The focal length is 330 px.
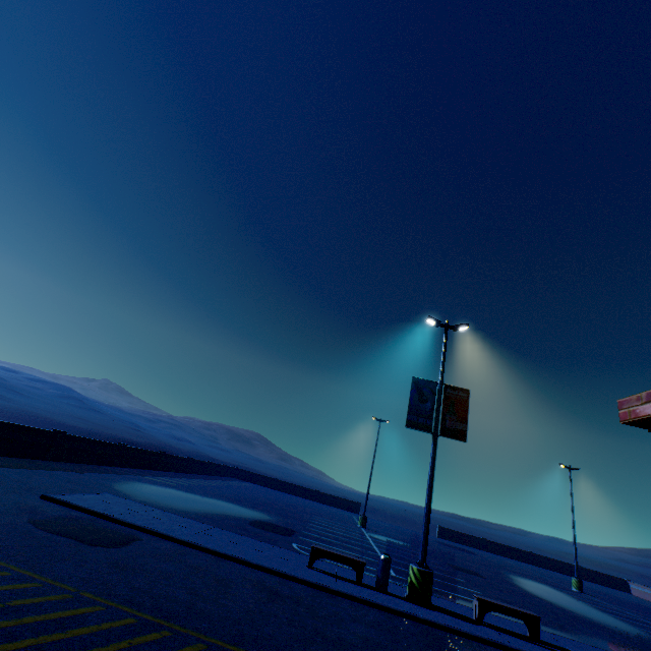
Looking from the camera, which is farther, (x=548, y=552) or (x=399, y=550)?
(x=548, y=552)

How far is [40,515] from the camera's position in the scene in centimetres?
856

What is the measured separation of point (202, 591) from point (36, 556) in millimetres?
3212

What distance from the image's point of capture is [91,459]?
20328 millimetres

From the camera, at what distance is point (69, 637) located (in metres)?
4.24

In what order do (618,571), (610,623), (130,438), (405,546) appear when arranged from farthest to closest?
(618,571), (130,438), (405,546), (610,623)

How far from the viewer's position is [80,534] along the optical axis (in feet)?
26.2

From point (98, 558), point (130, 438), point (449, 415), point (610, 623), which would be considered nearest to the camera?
point (98, 558)

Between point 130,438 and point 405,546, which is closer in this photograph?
point 405,546

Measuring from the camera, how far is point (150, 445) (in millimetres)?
38875

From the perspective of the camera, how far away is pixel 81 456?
19547 millimetres

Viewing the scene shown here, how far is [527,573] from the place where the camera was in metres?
30.6

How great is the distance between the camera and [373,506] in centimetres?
5919

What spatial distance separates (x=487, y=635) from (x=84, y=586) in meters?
9.81

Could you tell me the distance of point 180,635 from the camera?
196 inches

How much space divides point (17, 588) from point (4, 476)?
30.7 feet

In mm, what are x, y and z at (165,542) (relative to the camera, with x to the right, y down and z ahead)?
(-4541, 6156, 9227)

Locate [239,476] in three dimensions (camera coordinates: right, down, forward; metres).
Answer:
(-13.02, 22.88, 49.31)

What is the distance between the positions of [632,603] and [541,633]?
108 feet

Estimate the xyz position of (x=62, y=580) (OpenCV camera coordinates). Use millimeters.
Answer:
(-4531, 4391, 5609)

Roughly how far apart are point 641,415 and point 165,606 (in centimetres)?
779

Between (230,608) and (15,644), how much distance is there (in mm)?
3519

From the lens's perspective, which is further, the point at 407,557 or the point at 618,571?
the point at 618,571
